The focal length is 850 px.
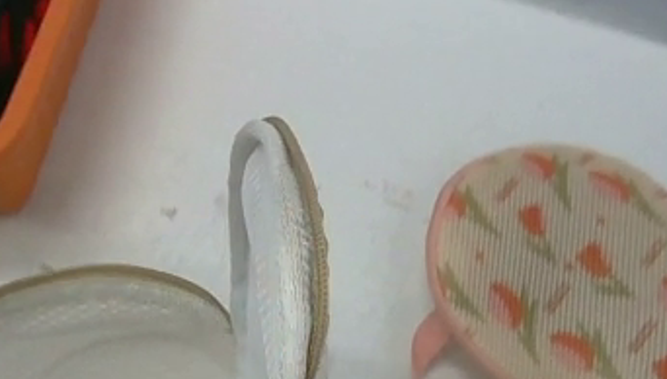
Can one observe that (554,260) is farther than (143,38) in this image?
No

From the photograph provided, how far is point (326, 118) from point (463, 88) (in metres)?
0.105

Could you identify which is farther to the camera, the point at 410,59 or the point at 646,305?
the point at 410,59

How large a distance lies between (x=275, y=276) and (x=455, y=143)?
1.592ft

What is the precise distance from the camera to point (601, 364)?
49.1 centimetres

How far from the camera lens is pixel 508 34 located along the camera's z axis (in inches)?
26.72

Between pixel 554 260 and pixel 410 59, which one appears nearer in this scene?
pixel 554 260

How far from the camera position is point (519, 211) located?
534 mm

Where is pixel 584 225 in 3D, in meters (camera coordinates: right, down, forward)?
(0.154, 0.023, 0.531)

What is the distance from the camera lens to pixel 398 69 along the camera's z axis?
2.174 feet

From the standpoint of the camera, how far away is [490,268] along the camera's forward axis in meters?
0.516

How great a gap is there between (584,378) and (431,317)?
9.5cm

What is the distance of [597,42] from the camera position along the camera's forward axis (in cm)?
67.4

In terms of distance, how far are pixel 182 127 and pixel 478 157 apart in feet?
0.719

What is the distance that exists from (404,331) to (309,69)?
22.8 cm

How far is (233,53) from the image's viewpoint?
2.212 ft

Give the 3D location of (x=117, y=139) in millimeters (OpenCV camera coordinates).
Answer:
(-160, -36, 630)

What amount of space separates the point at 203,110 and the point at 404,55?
159 millimetres

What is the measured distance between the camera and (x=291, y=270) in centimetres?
15.1

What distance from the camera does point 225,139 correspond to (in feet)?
2.055

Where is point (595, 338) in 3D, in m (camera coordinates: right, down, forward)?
(0.154, 0.089, 0.499)
